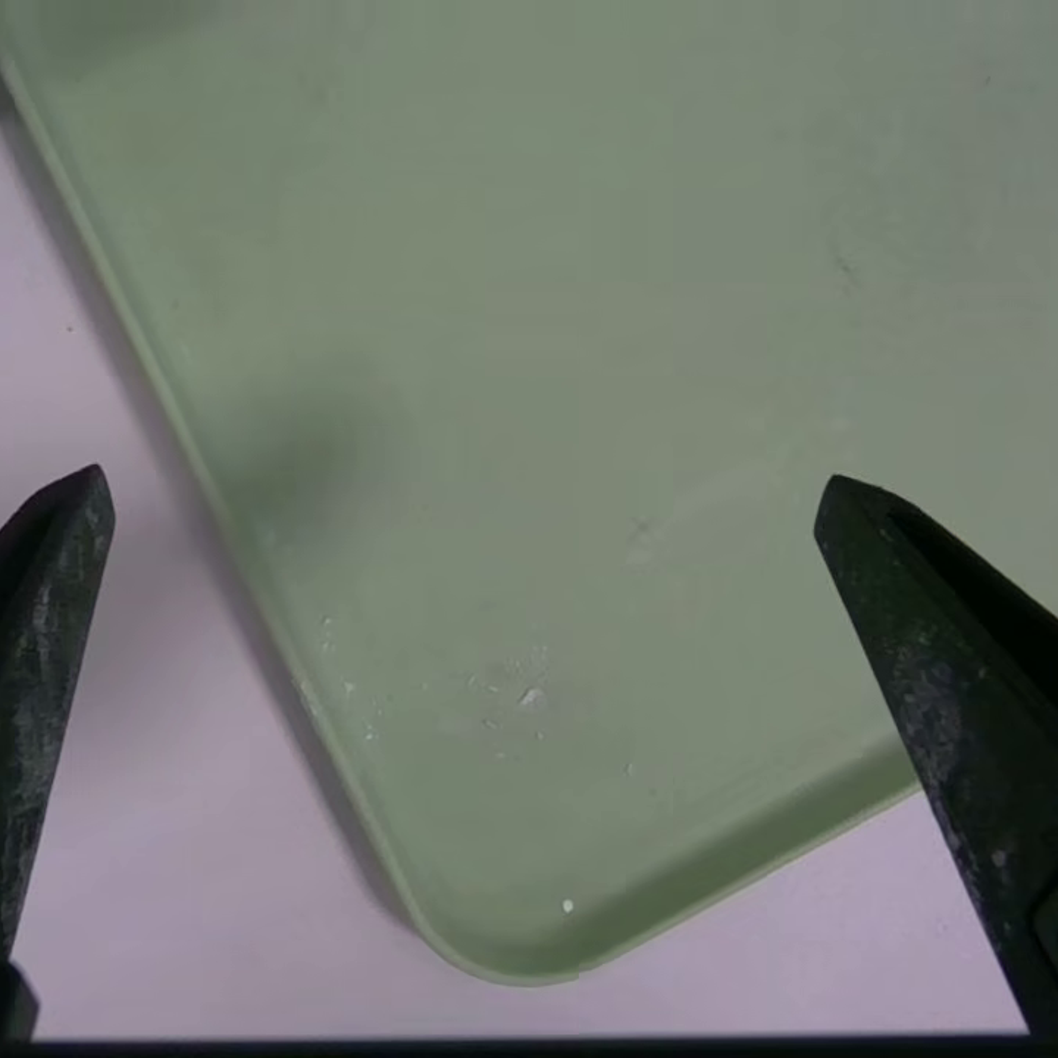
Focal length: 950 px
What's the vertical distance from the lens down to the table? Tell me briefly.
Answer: The camera is at 213 millimeters.
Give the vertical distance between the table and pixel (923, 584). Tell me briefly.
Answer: Its height is 126 millimeters.
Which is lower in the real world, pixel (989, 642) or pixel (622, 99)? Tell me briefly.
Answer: It's pixel (622, 99).
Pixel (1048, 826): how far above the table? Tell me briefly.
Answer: Its height is 146 millimeters.
